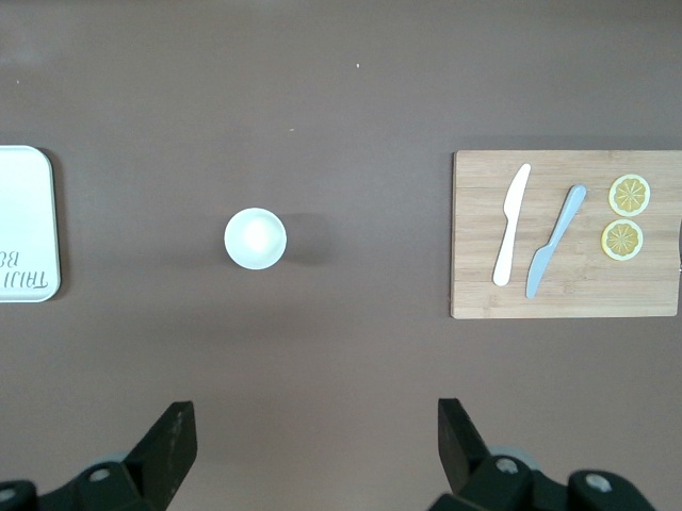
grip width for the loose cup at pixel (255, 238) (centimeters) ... 7.6
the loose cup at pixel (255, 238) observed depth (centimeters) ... 50.9
